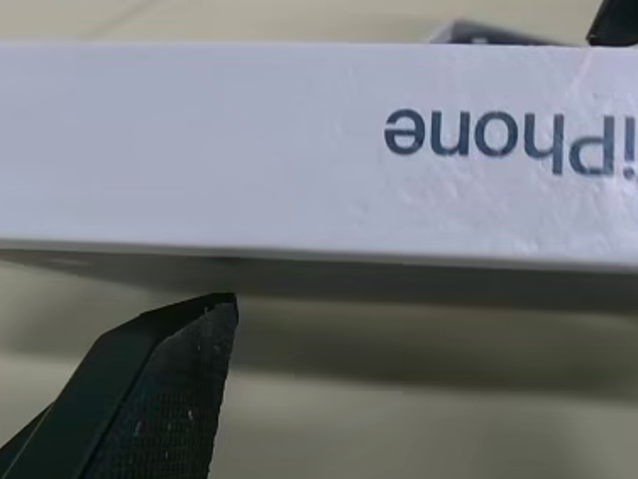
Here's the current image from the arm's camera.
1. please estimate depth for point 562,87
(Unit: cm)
Close to 7.1 cm.
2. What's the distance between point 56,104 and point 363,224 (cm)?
The distance is about 4.1 cm.
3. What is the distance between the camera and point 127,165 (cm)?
It's about 8.1 cm away.
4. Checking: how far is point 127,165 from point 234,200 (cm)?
1.4 cm or so.
